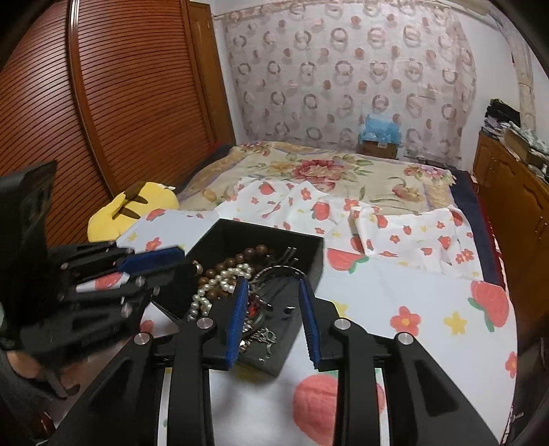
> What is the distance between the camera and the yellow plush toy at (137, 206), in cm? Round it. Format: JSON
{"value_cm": 61}
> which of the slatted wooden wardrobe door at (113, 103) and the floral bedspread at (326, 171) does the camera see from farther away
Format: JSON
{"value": "floral bedspread"}
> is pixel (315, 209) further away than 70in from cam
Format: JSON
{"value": false}
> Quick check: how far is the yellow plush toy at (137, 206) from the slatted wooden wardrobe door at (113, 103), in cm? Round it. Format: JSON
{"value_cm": 51}
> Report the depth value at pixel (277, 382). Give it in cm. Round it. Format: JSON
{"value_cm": 15}
